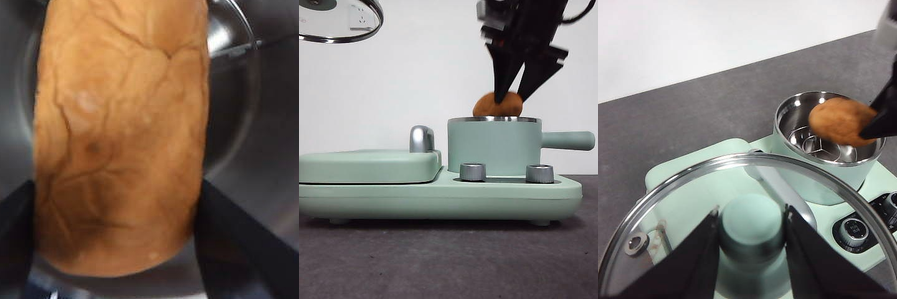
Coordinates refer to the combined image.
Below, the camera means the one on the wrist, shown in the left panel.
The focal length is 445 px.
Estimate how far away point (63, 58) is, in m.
0.108
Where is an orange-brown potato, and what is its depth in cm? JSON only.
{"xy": [118, 108], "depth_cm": 10.3}
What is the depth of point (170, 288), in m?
0.137
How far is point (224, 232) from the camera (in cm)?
9.1
